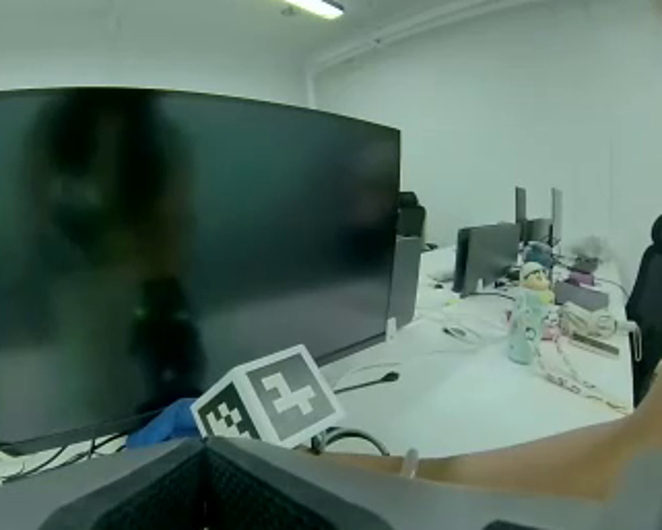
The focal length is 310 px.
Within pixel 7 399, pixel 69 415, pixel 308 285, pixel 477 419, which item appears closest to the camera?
pixel 7 399

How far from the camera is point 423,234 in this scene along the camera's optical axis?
11.353ft

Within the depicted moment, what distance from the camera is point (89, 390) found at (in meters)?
0.228

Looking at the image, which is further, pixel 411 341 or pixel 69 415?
pixel 411 341

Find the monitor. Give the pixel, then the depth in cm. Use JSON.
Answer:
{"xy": [166, 244], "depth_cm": 27.0}

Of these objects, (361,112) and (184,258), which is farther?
(361,112)

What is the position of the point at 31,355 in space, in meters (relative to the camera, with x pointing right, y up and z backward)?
(-0.259, -0.082, -0.183)

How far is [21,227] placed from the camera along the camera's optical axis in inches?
6.64

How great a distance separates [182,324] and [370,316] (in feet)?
1.098

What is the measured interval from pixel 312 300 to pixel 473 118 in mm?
3148

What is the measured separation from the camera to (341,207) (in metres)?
0.444

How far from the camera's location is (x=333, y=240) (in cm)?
44.3

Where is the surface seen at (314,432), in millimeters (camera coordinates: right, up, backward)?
(-5, -109, -194)

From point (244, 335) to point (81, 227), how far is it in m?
0.223

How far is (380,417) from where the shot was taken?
0.514m

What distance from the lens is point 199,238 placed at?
295mm

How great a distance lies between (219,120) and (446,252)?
6.532ft

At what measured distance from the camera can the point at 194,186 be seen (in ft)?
0.931
